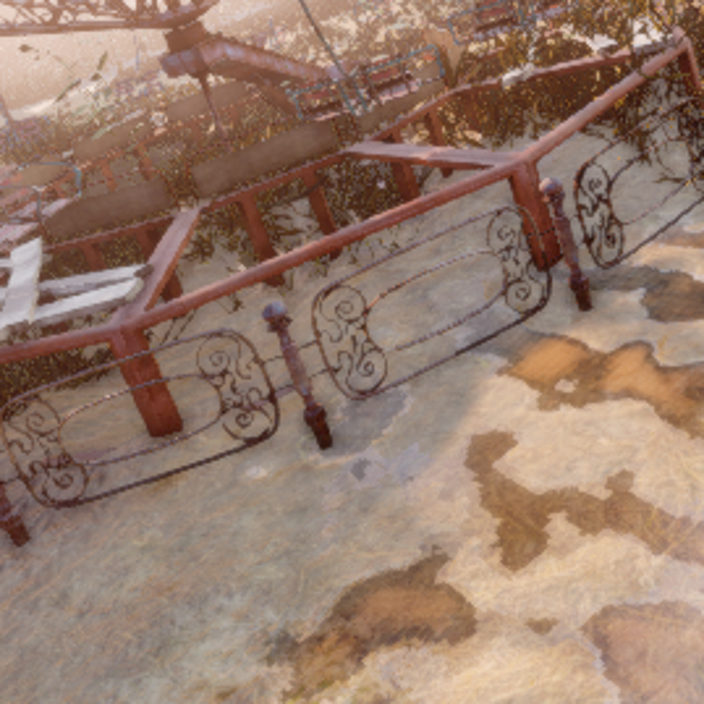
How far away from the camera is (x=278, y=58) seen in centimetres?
1277

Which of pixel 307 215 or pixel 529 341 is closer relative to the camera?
pixel 529 341

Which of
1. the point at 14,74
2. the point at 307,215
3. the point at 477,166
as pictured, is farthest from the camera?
the point at 14,74

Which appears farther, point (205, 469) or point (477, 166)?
point (477, 166)

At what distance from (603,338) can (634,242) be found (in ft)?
4.69

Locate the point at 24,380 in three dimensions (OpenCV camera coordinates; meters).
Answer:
(-3.18, 0.19, 8.58)

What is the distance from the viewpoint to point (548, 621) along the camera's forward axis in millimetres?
3758

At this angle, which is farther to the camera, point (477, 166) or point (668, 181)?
point (668, 181)

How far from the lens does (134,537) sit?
17.6ft

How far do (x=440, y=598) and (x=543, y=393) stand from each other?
5.14 ft

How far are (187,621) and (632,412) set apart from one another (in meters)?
2.54

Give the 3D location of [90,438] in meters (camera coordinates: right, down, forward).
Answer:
(-2.13, 0.62, 7.28)

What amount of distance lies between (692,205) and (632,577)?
352cm

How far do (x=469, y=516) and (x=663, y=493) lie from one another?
95 centimetres

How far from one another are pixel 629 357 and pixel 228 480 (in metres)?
2.59

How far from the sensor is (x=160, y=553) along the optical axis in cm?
512

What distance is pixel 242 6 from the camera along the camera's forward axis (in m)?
59.9

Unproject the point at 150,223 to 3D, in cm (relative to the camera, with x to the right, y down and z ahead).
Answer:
(-201, -133, 839)

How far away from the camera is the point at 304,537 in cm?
480

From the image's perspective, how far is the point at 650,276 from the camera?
5935mm

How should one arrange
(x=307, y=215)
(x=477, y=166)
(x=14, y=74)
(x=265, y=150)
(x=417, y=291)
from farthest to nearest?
1. (x=14, y=74)
2. (x=307, y=215)
3. (x=265, y=150)
4. (x=417, y=291)
5. (x=477, y=166)

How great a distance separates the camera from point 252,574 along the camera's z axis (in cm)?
469

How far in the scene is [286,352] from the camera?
204 inches
